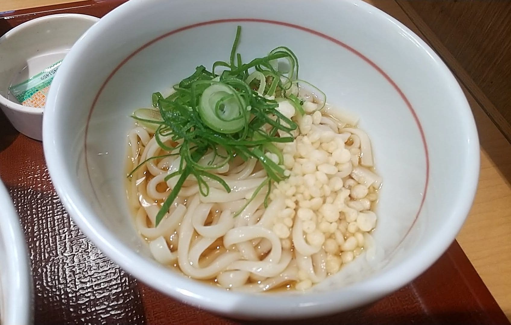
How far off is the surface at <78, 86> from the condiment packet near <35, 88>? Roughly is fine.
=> 9 cm
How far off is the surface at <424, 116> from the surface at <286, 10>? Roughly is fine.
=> 7 cm
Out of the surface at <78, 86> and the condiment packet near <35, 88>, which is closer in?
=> the surface at <78, 86>
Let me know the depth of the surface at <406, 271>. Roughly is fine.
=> 19 cm
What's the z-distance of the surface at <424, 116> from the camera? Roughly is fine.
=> 23 cm
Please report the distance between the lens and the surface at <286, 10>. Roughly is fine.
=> 25 cm
